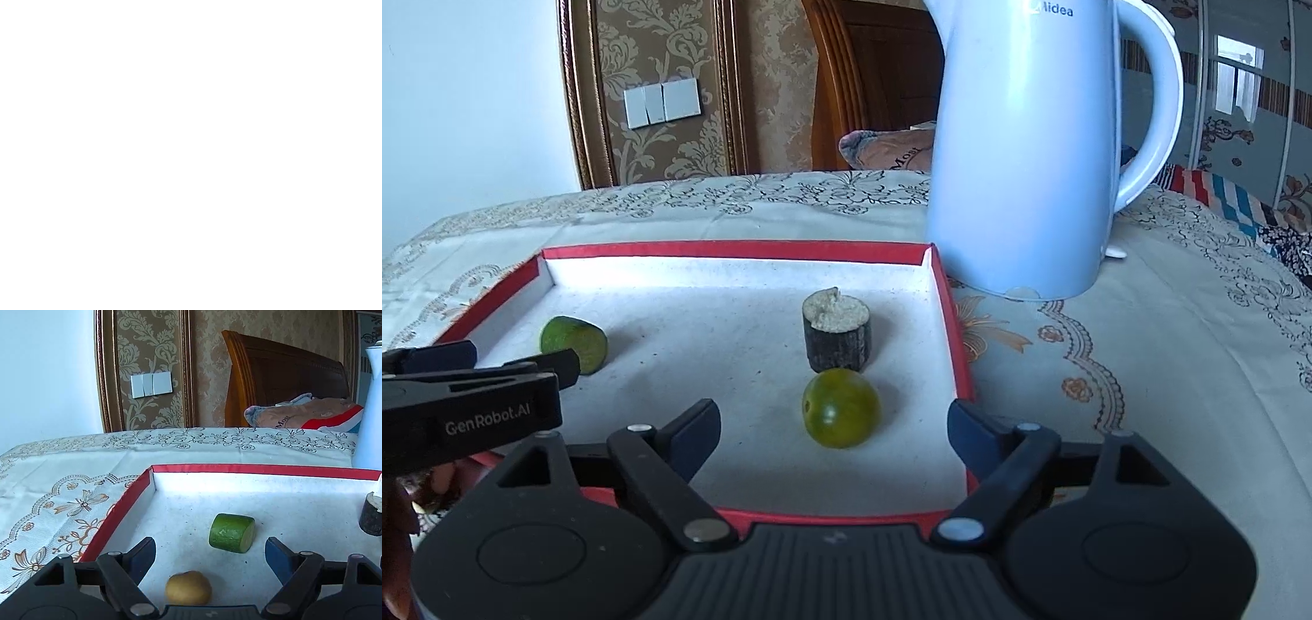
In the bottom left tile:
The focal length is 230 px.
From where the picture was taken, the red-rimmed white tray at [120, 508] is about 215 millimeters away.
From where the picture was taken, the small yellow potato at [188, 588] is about 136 millimeters away.
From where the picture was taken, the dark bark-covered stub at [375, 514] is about 172 millimeters away.
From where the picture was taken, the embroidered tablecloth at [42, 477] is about 367 millimeters away.
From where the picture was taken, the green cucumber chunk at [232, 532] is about 178 millimeters away.
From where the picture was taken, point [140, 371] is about 838 millimeters away.
